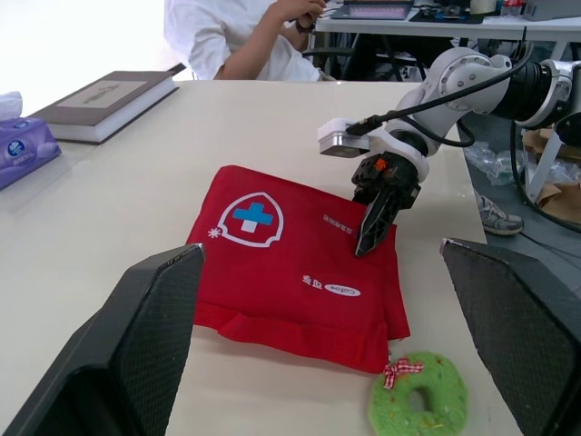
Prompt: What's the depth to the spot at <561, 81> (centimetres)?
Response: The camera is 31.7 cm from the spot at <561, 81>.

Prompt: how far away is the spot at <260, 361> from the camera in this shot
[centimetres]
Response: The depth is 28.0 cm.

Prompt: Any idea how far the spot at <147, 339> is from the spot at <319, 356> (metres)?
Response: Roughly 0.201 m.

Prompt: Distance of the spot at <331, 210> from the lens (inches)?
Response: Depth: 13.2 in.

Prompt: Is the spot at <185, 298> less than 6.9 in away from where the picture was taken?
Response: yes

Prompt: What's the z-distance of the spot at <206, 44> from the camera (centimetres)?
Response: Around 93.2 cm.

